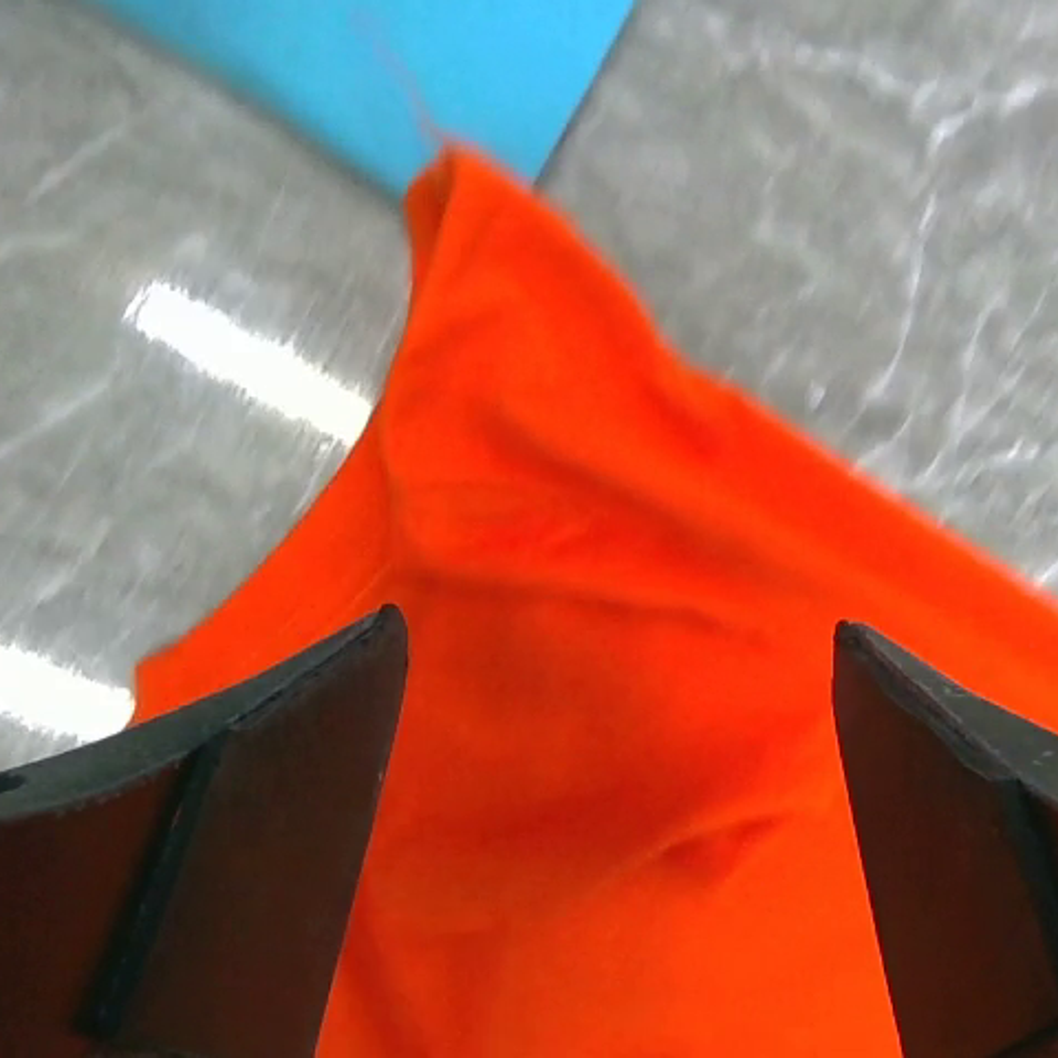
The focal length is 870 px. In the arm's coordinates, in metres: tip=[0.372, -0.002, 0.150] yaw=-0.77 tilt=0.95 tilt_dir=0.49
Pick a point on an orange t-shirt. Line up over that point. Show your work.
Orange t-shirt: pixel (613, 869)
Spot straight below the gripper: (474, 592)
Offset right in the picture: about 0.049 m
Offset up in the picture: about -0.094 m
Picture right, in the arm's axes = (cos(yaw), sin(yaw)) = (cos(-0.77), sin(-0.77)) = (0.718, -0.696)
Picture up, in the arm's axes = (-sin(yaw), cos(yaw)) = (0.696, 0.718)
Move = offset right * picture right + offset up * picture up = 0.049 * (0.718, -0.696) + (-0.094) * (0.696, 0.718) = (-0.030, -0.102) m
Target = tip + move = (0.372, -0.002) + (-0.030, -0.102) = (0.342, -0.104) m
Length of the move = sqrt((-0.030)^2 + (-0.102)^2) = 0.106 m
Lined up before moving (within 0.02 m)? 0.106 >= 0.02, so no
